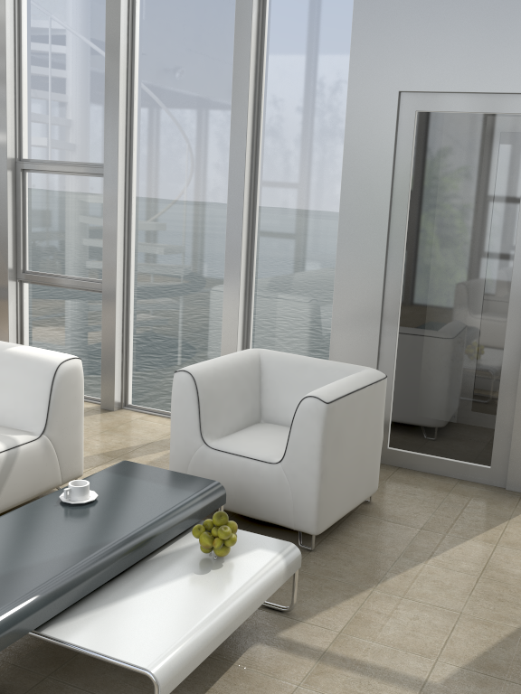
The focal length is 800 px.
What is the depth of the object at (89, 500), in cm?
292.6
